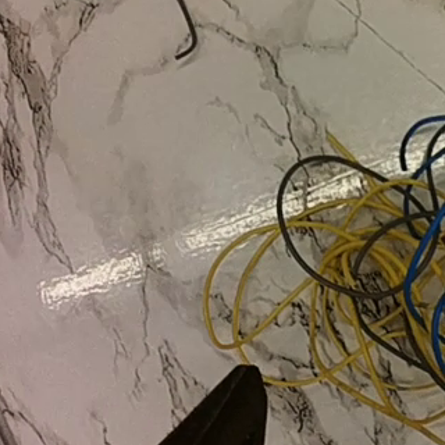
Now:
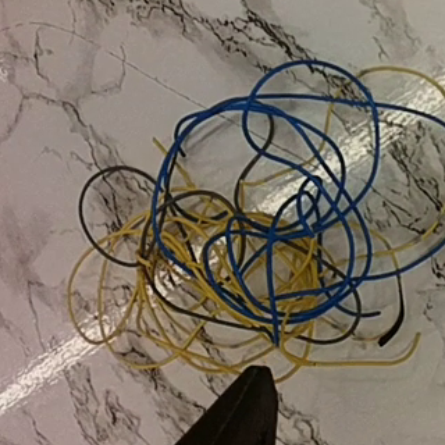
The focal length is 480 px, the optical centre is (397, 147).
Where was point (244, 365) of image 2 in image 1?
[426, 423]
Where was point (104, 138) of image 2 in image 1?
[311, 109]
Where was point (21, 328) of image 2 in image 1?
[119, 319]
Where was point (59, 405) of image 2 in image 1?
[149, 420]
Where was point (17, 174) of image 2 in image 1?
[163, 122]
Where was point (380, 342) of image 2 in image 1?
out of view
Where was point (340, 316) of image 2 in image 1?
out of view
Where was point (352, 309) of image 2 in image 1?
out of view
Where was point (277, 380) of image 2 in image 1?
out of view
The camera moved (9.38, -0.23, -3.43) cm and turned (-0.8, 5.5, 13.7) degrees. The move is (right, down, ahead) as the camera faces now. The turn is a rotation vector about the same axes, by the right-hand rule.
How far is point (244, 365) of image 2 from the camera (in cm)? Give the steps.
Match in image 1: (426, 423)
Lens distortion: too large to triangulate
Depth ≈ 20.5 cm
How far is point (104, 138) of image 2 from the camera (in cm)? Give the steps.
Match in image 1: (311, 109)
Lens distortion: too large to triangulate
Depth ≈ 20.9 cm
